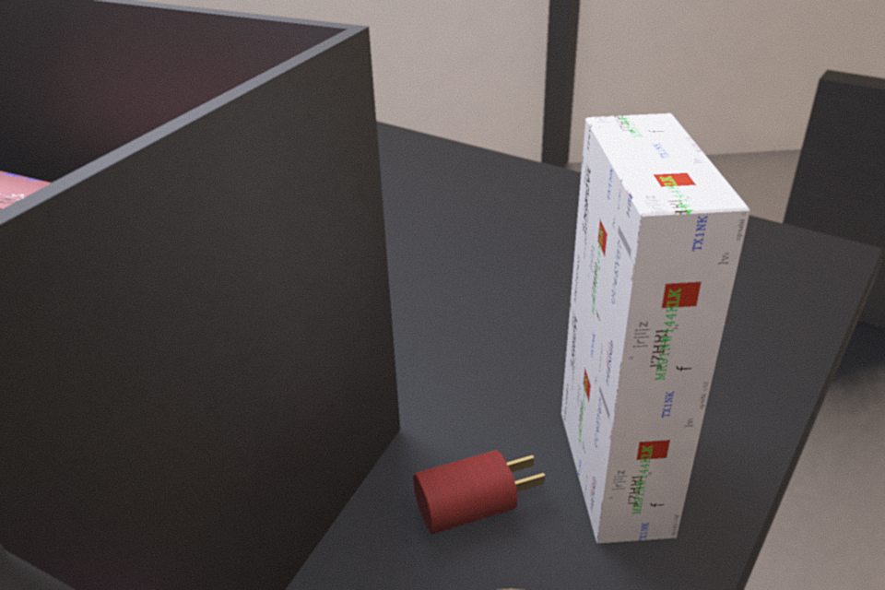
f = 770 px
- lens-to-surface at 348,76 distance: 30.1 centimetres.
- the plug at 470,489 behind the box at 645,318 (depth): 7.4 centimetres.
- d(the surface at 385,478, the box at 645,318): 17.6 centimetres.
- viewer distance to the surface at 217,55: 34.0 centimetres.
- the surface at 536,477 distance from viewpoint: 38.0 centimetres.
